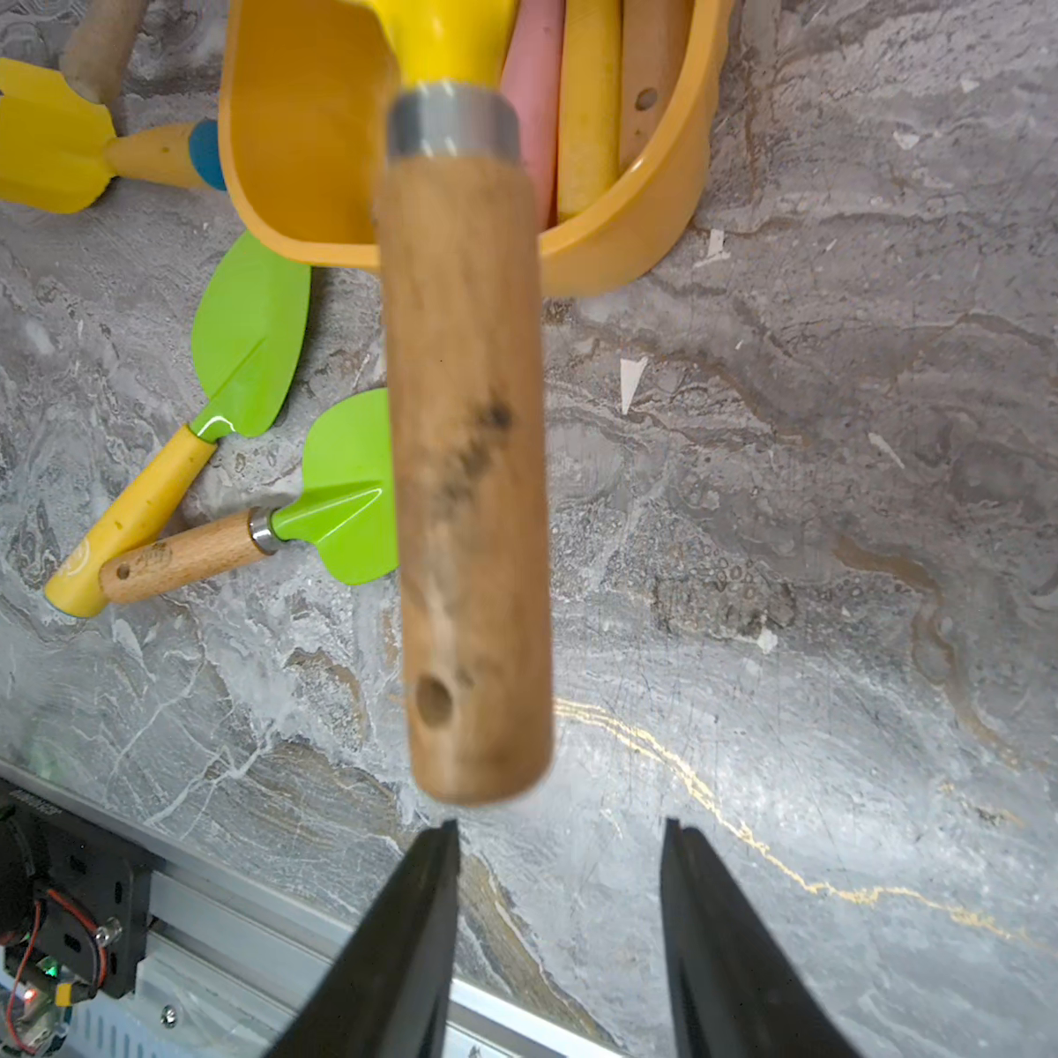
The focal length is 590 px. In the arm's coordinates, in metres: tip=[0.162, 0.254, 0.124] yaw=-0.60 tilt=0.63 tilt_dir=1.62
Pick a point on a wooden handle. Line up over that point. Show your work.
Wooden handle: at (213, 548)
Where the gripper would land: (705, 692)
Gap right in the image ≈ -0.208 m
Gap up in the image ≈ 0.043 m
Image right, in the arm's axes = (cos(yaw), sin(yaw)) = (cos(-0.60), sin(-0.60)) = (0.825, -0.565)
Image up, in the arm's axes = (-sin(yaw), cos(yaw)) = (0.565, 0.825)
Move = gap right × image right + gap up × image up = -0.208 × (0.825, -0.565) + 0.043 × (0.565, 0.825) = (-0.147, 0.153) m
New position = tip + move = (0.162, 0.254) + (-0.147, 0.153) = (0.015, 0.407) m
Distance to move = √((-0.147)² + 0.153²) = 0.212 m
Already lined up (within 0.02 m)? 0.212 ≥ 0.02, so no
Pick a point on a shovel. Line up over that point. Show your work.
Shovel: at (249, 324)
Where the gripper would land: (705, 692)
Gap right in the image ≈ -0.207 m
Gap up in the image ≈ 0.140 m
Image right, in the arm's axes = (cos(yaw), sin(yaw)) = (cos(-0.60), sin(-0.60)) = (0.825, -0.565)
Image up, in the arm's axes = (-sin(yaw), cos(yaw)) = (0.565, 0.825)
Move = gap right × image right + gap up × image up = -0.207 × (0.825, -0.565) + 0.140 × (0.565, 0.825) = (-0.092, 0.232) m
New position = tip + move = (0.162, 0.254) + (-0.092, 0.232) = (0.070, 0.486) m
Distance to move = √((-0.092)² + 0.232²) = 0.250 m
Already lined up (within 0.02 m)? 0.250 ≥ 0.02, so no
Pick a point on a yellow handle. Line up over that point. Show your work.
Yellow handle: at (131, 523)
Where the gripper would land: (705, 692)
Gap right in the image ≈ -0.261 m
Gap up in the image ≈ 0.054 m
Image right, in the arm's axes = (cos(yaw), sin(yaw)) = (cos(-0.60), sin(-0.60)) = (0.825, -0.565)
Image up, in the arm's axes = (-sin(yaw), cos(yaw)) = (0.565, 0.825)
Move = gap right × image right + gap up × image up = -0.261 × (0.825, -0.565) + 0.054 × (0.565, 0.825) = (-0.185, 0.192) m
New position = tip + move = (0.162, 0.254) + (-0.185, 0.192) = (-0.023, 0.446) m
Distance to move = √((-0.185)² + 0.192²) = 0.267 m
Already lined up (within 0.02 m)? 0.267 ≥ 0.02, so no
